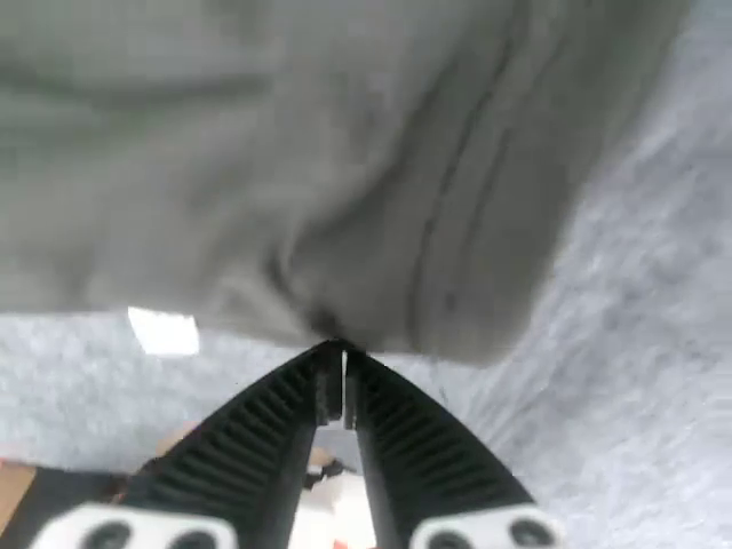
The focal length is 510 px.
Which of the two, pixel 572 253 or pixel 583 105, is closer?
pixel 583 105

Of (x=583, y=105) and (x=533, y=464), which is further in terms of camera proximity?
(x=533, y=464)

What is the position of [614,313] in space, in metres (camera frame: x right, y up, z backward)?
(0.073, -0.012, -0.158)

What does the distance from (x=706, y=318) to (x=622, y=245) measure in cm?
4.0

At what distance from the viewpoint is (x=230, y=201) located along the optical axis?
141mm

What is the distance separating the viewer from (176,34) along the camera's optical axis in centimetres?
11.3

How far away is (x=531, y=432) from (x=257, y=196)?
0.464ft

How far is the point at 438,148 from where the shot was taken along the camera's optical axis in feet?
0.404

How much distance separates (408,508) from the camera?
0.270ft

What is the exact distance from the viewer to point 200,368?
207 mm

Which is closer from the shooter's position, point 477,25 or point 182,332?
point 477,25

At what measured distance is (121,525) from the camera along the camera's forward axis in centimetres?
7.2

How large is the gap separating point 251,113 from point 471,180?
0.056m

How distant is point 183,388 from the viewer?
0.717ft

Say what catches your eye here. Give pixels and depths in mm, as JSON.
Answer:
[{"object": "cloth", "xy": [342, 160], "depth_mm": 129}]

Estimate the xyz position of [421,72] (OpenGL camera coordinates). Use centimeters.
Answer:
(1.0, 4.4, -11.3)

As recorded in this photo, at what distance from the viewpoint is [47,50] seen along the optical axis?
12.0 cm

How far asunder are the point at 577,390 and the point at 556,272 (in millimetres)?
56
